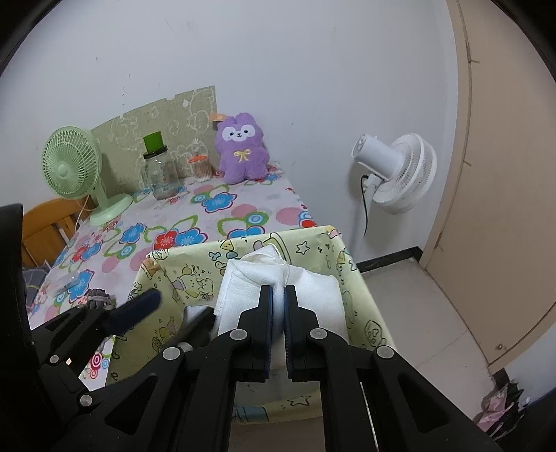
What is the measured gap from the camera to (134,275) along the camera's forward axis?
31.0 cm

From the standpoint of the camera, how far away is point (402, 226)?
100.8cm

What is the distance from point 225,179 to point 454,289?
1.267 meters

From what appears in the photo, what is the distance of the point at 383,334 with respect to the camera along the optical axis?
0.112m

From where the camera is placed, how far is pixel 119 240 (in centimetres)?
40.3

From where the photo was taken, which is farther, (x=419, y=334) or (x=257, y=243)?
(x=419, y=334)

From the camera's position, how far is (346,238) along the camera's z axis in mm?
973

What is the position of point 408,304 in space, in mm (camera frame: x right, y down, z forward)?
(728, 363, 975)

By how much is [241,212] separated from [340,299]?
0.336 metres

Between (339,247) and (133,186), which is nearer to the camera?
(339,247)

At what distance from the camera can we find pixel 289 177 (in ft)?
2.423

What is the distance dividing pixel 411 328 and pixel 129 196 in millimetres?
1346

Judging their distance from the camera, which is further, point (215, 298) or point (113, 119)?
point (113, 119)

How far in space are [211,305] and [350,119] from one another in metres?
0.725

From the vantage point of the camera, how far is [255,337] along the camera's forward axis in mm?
76

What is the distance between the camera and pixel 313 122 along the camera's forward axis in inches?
24.86

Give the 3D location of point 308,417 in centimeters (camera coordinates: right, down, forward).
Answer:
(1.7, 9.4, 8.3)

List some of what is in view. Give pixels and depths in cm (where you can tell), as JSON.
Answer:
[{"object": "white fan", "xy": [396, 170], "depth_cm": 56.5}, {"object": "wooden chair", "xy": [45, 226]}, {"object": "white wall", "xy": [278, 69], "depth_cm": 50.4}, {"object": "pale tiled floor", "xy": [417, 312], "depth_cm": 92.5}]
